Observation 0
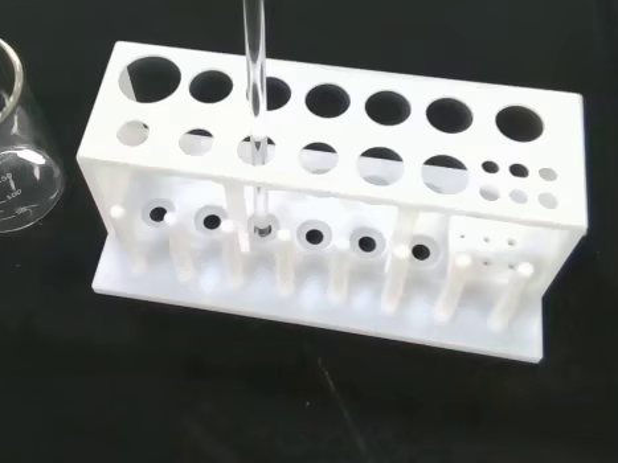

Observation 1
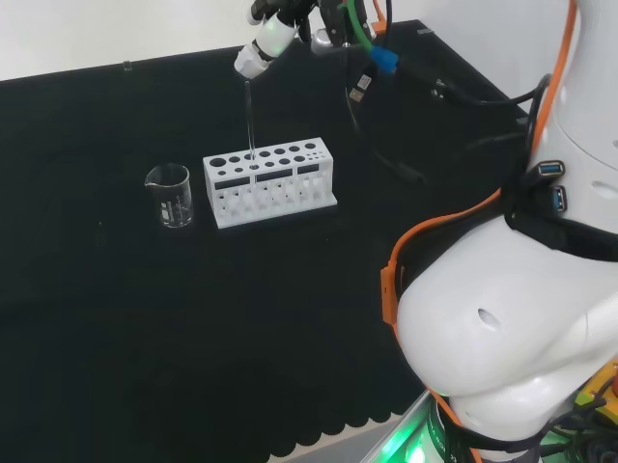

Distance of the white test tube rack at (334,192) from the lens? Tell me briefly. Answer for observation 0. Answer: The distance from the camera to the white test tube rack at (334,192) is 35.6 centimetres.
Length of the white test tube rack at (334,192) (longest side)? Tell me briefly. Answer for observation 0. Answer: The longest visible dimension of the white test tube rack at (334,192) is 22.5 centimetres.
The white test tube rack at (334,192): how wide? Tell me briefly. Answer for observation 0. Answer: For the white test tube rack at (334,192), the width is 13.1 centimetres.
